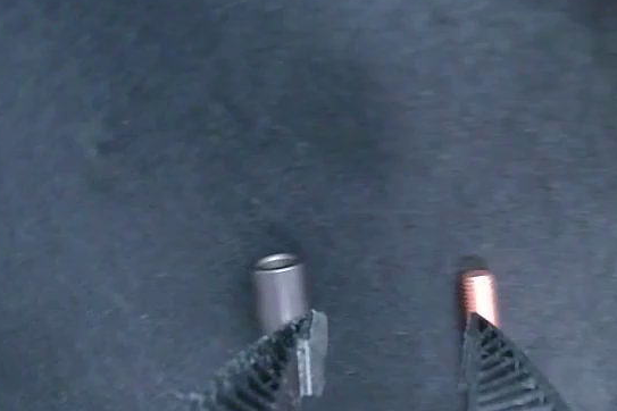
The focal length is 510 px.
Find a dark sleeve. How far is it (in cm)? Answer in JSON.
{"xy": [277, 287], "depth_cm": 17.9}
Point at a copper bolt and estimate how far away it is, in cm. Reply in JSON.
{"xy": [477, 298], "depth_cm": 17.4}
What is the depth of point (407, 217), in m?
0.173
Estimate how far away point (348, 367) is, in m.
0.194
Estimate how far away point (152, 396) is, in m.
0.210
